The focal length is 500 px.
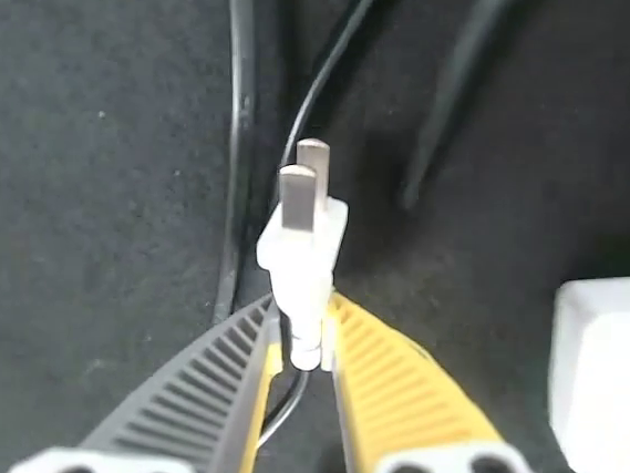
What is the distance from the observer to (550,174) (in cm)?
11.2

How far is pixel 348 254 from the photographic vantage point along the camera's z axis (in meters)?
0.123

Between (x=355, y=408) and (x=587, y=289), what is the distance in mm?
66

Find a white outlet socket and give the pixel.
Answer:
(619,379)

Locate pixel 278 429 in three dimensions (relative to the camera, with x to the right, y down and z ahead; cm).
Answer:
(-1.0, 5.5, 14.6)

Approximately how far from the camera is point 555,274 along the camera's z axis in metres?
0.122

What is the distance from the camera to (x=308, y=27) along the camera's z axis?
102 mm

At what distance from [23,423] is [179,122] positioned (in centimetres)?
10.5

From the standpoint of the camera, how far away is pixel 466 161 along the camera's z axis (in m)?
0.112

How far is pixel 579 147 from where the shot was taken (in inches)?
4.31

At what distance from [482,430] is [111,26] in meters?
0.105

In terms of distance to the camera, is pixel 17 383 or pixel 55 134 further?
pixel 17 383

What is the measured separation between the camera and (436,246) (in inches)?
4.75

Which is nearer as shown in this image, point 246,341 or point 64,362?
point 246,341

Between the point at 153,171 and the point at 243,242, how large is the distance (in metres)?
0.026

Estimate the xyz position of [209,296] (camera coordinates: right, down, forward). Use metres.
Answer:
(-0.027, 0.015, 0.130)

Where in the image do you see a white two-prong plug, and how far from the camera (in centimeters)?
[305, 252], 10.2 centimeters

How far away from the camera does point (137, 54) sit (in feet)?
0.349

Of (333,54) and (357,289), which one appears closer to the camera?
(333,54)
